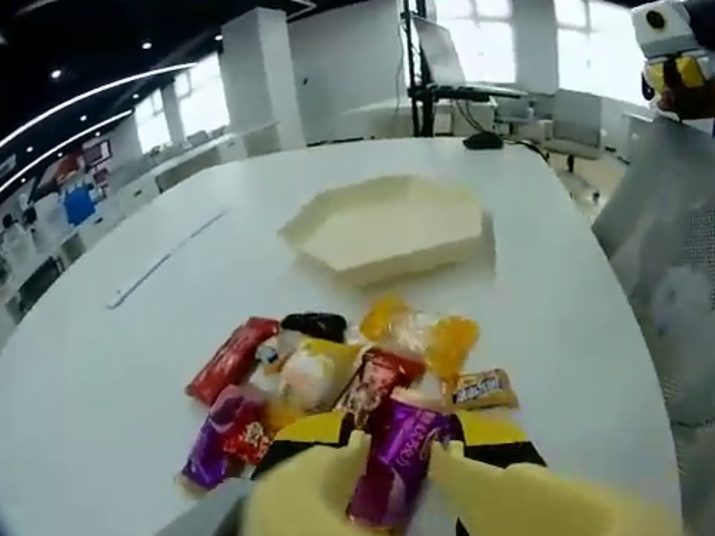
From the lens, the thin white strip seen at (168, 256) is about 0.41 m away.
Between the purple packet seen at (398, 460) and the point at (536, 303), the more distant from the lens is the point at (536, 303).
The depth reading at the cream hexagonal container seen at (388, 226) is 0.33 m.
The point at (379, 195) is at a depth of 0.38 m.
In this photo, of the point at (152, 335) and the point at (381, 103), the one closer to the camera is the point at (152, 335).
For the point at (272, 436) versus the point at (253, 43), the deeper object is the point at (253, 43).
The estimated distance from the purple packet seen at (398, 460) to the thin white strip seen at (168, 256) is 0.44 m.
